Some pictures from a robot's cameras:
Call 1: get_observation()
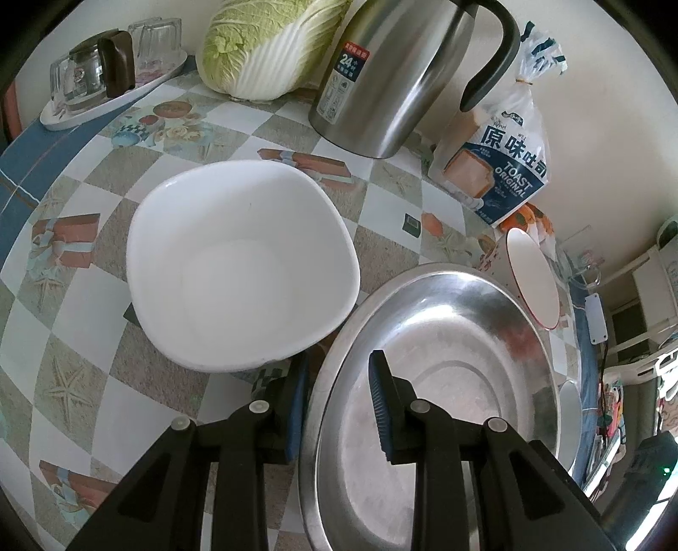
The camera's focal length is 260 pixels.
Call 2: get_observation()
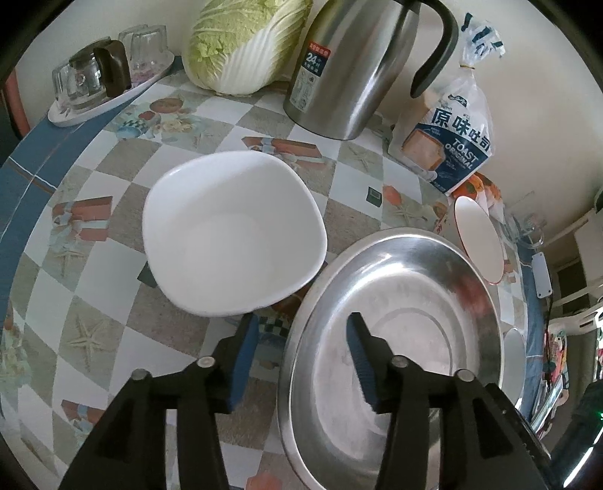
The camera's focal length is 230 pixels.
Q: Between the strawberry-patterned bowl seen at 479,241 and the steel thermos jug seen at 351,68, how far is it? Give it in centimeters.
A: 27.5
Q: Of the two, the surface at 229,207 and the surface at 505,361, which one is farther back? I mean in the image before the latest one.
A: surface at 505,361
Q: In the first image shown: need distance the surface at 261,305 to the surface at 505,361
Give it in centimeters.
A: 20.3
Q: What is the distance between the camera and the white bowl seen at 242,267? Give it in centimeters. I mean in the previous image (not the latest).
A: 17.2
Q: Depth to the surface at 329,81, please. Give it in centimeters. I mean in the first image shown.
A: 21.3
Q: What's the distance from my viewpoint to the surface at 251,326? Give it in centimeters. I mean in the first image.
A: 16.0
